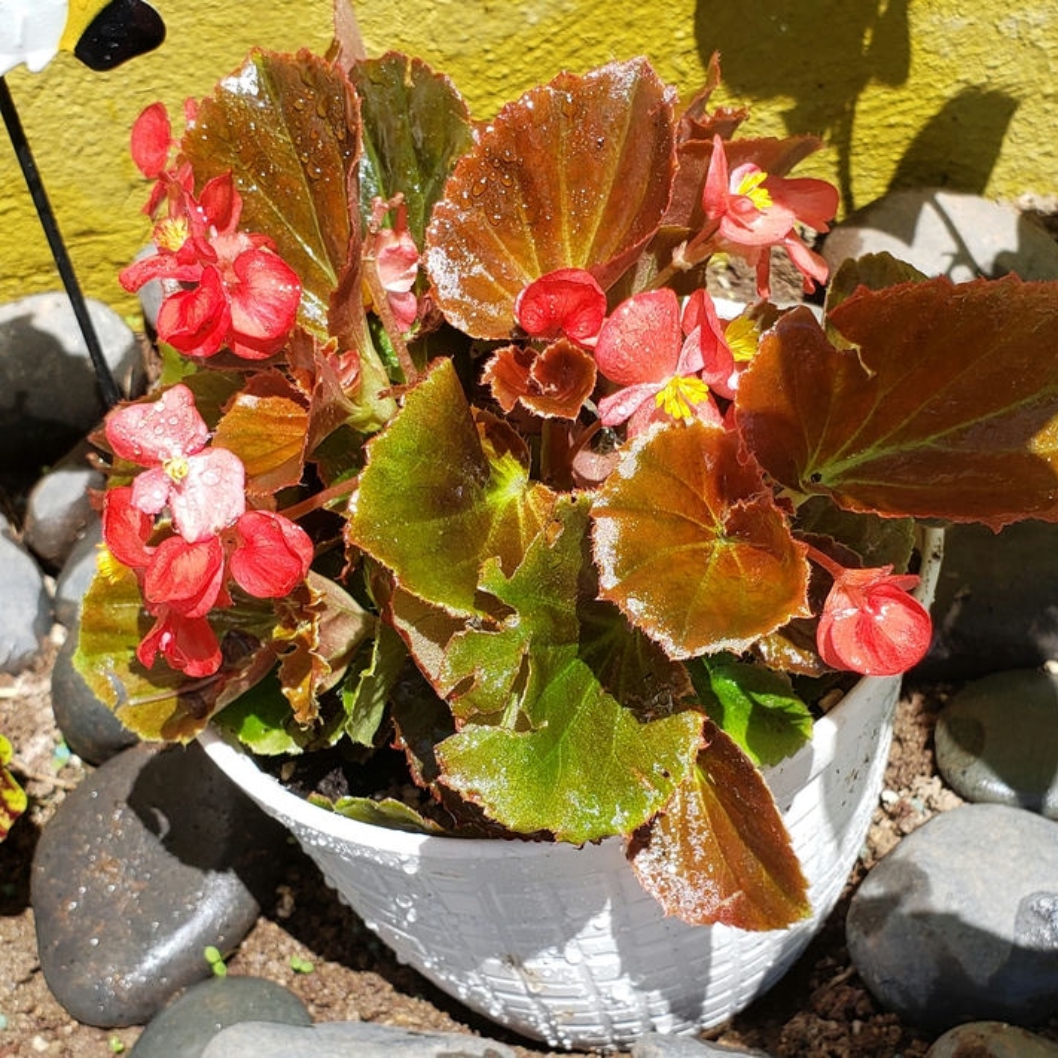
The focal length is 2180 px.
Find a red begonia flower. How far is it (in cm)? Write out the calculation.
Position in the image: (767, 216)
Opposite edges: (707, 171), (826, 264)
Span in pixels = √((826 - 707)² + (264 - 171)²) = 151 px
Actual span ≈ 3.6 cm
Distance = focal length · actual span / span in pixels = 2180 · 3.6 / 151 = 52.0 cm
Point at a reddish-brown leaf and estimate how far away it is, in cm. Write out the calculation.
Position in the image: (722, 847)
Opposite edges: (704, 729), (752, 929)
Span in pixels = √((752 - 704)² + (929 - 729)²) = 206 px
Actual span ≈ 4.8 cm
Distance = focal length · actual span / span in pixels = 2180 · 4.8 / 206 = 50.8 cm
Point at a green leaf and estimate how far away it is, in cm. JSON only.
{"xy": [951, 401], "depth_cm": 48.9}
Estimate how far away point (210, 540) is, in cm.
46.1
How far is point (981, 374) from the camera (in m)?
0.49
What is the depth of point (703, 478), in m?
0.48
